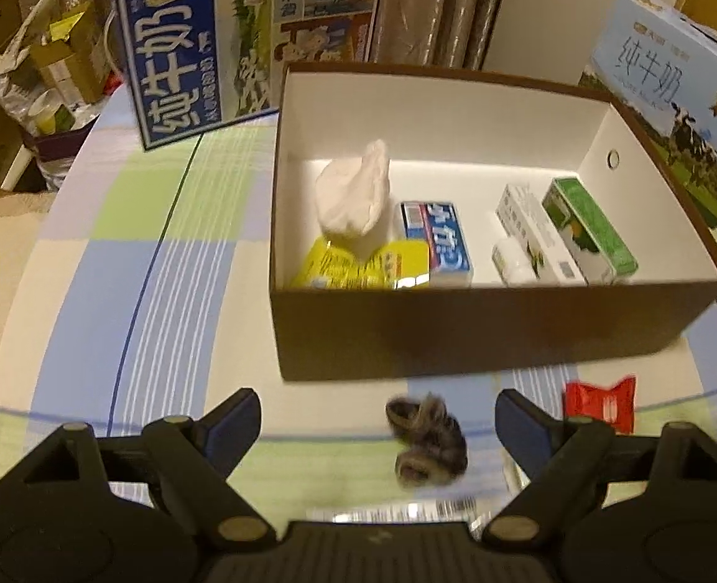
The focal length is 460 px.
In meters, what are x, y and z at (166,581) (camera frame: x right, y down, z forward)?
(-0.025, 0.037, 0.047)

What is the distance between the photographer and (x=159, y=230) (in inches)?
15.57

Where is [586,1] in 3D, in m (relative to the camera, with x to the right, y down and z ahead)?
(0.452, -0.584, 0.716)

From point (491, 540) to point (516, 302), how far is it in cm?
21.3

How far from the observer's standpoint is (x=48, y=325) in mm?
328

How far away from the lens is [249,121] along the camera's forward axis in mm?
496

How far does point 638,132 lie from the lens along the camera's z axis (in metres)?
0.375

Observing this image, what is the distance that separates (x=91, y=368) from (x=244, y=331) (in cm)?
12.8

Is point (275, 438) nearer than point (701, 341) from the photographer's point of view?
Yes

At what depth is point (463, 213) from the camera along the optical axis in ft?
1.443

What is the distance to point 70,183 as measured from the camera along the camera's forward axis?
0.418 meters

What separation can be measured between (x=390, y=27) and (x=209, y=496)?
1.555 metres

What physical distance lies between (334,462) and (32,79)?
1.053 meters

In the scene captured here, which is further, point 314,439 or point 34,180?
point 34,180

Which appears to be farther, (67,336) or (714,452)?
(67,336)

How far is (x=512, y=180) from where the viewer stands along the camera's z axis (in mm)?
475

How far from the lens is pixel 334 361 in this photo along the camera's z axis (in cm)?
30.2

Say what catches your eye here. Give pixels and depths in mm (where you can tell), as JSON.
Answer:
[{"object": "red candy packet", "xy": [600, 397], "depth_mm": 315}, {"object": "fuzzy grey hair tie", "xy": [426, 440]}, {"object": "green carton", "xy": [587, 229], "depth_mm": 369}, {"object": "checked tablecloth", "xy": [142, 263], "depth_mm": 374}, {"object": "small white bottle", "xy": [510, 260], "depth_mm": 382}, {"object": "white cloth", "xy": [357, 195], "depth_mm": 350}]
